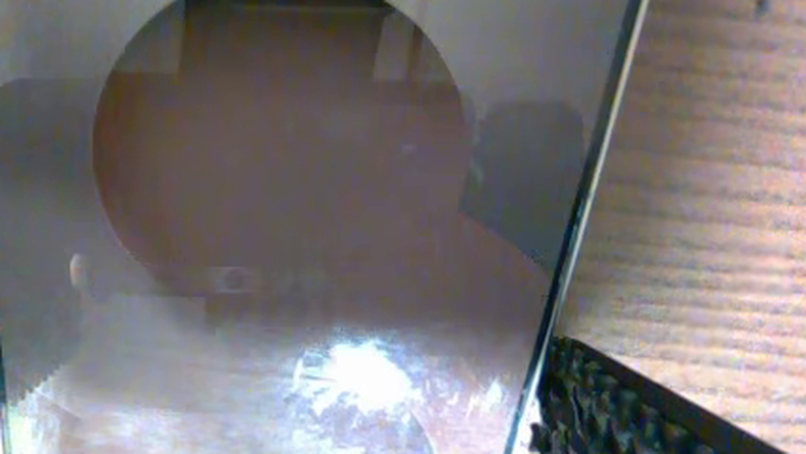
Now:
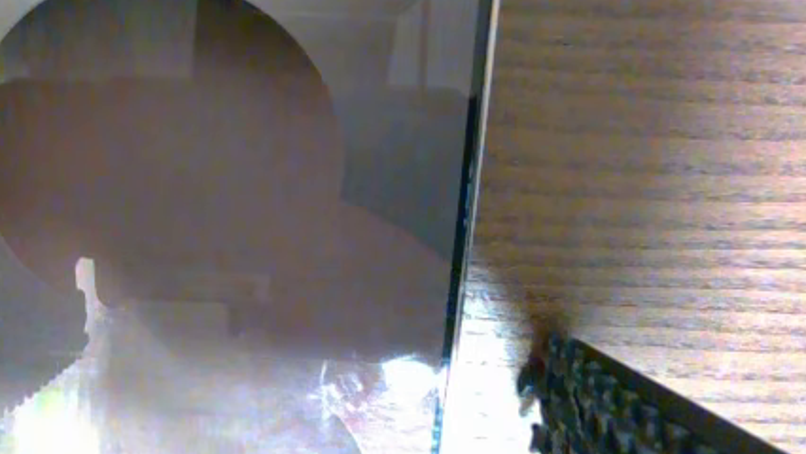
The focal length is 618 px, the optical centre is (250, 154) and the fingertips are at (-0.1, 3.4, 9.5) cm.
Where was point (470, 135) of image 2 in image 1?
[592, 157]
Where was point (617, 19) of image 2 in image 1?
[732, 49]
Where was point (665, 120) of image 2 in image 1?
[760, 149]
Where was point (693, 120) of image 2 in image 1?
[788, 151]
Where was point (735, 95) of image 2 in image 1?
out of view
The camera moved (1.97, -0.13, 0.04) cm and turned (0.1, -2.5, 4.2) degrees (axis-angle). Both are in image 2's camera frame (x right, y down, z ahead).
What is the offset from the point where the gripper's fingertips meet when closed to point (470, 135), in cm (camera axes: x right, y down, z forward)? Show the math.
Match in image 1: (592, 157)
Lens distortion: small
Without the rotation = (592, 157) rotated by (-0.1, 2.5, -4.2) degrees = (627, 131)
Parallax in x = 627 - 470 = 157 px
Pixels from centre = 627 - 250 = 377 px
Depth = (focal length * move right - pixels from centre * move ahead) / parallax = (618 * 1.97 - 377 * 0.04) / 157 = (1217.46 - 15.08) / 157 = 1202.38 / 157 = 7.7 cm
Right of the camera = (x - centre x) * depth / focal length = (470 - 250) * 7.7 / 618 = 2.7 cm
Down from the camera = (y - centre y) * depth / focal length = (135 - 154) * 7.7 / 618 = -0.2 cm
Offset = (right, down, depth) - fingertips = (2.7, -0.2, 7.7) - (-0.1, 3.4, 9.5) = (2.8, -3.6, -1.8) cm
Would the fingertips close on that exact spot? no
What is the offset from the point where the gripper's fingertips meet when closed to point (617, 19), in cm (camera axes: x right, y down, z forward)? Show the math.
Match in image 1: (732, 49)
Lens distortion: small
Without the rotation = (732, 49) rotated by (-0.1, 2.5, -4.2) degrees = (767, 9)
Parallax in x = 767 - 617 = 150 px
Pixels from centre = 767 - 250 = 517 px
Depth = (focal length * move right - pixels from centre * move ahead) / parallax = (618 * 1.97 - 517 * 0.04) / 150 = (1217.46 - 20.68) / 150 = 1196.78 / 150 = 8.0 cm
Right of the camera = (x - centre x) * depth / focal length = (617 - 250) * 8.0 / 618 = 4.8 cm
Down from the camera = (y - centre y) * depth / focal length = (19 - 154) * 8.0 / 618 = -1.7 cm
Offset = (right, down, depth) - fingertips = (4.8, -1.7, 8.0) - (-0.1, 3.4, 9.5) = (4.9, -5.1, -1.5) cm
Would the fingertips close on that exact spot? no
